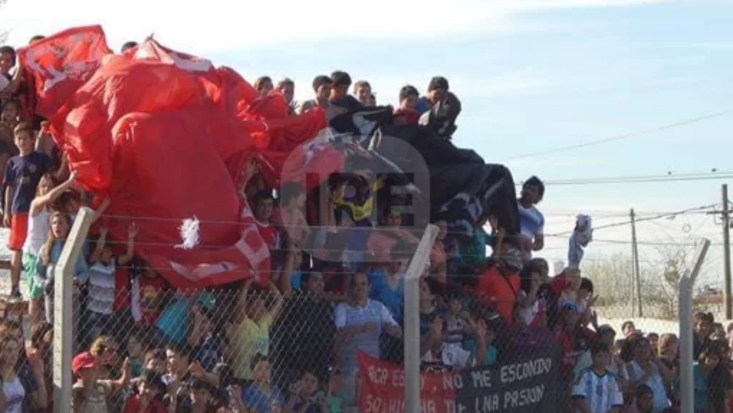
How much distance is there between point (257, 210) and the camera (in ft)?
38.7

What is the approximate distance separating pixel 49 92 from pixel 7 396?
3003 millimetres

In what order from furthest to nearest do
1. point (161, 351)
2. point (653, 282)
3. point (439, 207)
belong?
1. point (653, 282)
2. point (439, 207)
3. point (161, 351)

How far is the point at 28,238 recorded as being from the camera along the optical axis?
11199 millimetres

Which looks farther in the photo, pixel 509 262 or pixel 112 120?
pixel 509 262

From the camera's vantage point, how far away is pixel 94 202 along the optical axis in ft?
36.8

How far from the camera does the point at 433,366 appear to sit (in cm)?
1212

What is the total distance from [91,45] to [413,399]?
4.02 metres

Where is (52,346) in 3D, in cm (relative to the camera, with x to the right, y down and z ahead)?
(-200, 89, 982)

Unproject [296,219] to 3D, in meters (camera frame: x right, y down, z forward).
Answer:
(-0.55, 0.10, 12.11)

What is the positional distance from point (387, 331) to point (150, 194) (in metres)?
2.13

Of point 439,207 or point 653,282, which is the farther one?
point 653,282

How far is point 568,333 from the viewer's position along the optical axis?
13537 millimetres

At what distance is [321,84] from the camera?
13.7 meters

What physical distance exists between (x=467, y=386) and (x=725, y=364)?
131 inches

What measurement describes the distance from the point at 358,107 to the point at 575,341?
9.18 feet

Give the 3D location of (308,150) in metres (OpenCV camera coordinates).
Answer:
(-0.47, -0.45, 12.34)

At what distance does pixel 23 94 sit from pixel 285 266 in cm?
253

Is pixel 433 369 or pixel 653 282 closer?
pixel 433 369

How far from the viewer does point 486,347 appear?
12.6m

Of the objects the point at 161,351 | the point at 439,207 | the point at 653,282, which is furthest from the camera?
the point at 653,282

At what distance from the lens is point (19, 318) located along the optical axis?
10.7 meters

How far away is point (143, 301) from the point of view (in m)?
10.9
